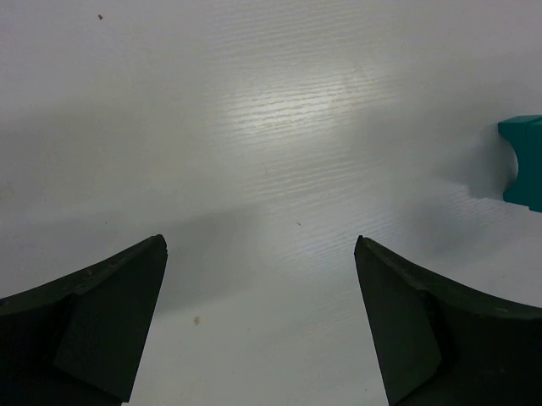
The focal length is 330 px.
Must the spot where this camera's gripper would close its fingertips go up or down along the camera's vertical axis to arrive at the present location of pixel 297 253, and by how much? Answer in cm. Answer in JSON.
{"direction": "down", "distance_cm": 2.1}

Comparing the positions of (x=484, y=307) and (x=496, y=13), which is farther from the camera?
(x=496, y=13)

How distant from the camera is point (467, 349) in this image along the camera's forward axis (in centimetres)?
6.5

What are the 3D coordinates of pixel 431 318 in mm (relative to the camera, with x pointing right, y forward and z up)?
(38, 79, -28)

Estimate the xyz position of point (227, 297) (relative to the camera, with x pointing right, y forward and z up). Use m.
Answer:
(-0.036, 0.252, -0.072)

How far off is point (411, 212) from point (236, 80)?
0.18 metres

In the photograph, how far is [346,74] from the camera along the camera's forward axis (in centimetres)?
24.3

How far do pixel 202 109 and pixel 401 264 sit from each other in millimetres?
166

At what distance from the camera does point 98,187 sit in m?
0.21

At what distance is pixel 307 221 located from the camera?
0.26 meters

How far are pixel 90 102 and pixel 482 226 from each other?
1.103ft

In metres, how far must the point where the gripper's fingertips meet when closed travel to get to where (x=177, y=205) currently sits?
0.10

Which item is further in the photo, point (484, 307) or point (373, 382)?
point (373, 382)

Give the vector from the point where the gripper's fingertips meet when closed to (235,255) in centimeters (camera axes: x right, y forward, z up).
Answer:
(-2.2, 9.8, -2.0)

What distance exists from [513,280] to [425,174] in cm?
16.4

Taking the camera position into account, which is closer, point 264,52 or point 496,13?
point 264,52

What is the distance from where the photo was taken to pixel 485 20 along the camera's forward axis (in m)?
0.27

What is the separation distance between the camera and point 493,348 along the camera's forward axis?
57mm

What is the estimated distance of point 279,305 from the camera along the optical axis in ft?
0.87

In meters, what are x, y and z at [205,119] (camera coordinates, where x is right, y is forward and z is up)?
(-0.046, 0.222, 0.056)

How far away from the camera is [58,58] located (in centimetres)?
19.3

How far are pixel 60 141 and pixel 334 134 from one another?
0.18 metres

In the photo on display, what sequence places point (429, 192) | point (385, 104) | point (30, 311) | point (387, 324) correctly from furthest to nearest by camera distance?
point (429, 192)
point (385, 104)
point (387, 324)
point (30, 311)

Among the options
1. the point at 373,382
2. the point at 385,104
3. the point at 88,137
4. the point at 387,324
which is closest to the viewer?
the point at 387,324

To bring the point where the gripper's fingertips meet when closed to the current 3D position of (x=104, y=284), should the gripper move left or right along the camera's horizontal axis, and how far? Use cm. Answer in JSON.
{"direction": "left", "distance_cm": 4.3}

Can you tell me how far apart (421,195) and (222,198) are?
169 mm

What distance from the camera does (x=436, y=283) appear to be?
0.296ft
